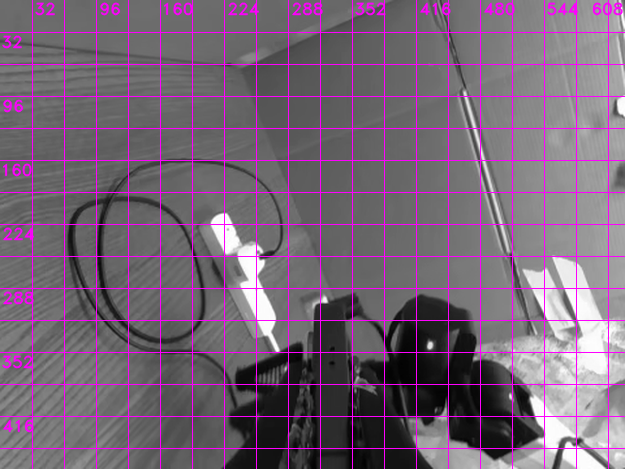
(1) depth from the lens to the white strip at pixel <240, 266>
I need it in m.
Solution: 0.634 m.
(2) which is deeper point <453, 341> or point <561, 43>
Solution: Point <561, 43>.
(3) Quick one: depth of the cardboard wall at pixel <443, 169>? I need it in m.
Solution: 0.911 m.
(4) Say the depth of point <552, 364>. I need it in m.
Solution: 0.993 m.
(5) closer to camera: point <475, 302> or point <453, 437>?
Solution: Point <453, 437>.
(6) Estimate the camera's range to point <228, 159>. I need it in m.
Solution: 0.796 m.
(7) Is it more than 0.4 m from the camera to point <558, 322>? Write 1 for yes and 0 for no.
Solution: 1
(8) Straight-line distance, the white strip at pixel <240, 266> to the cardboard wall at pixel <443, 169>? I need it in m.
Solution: 0.516 m.
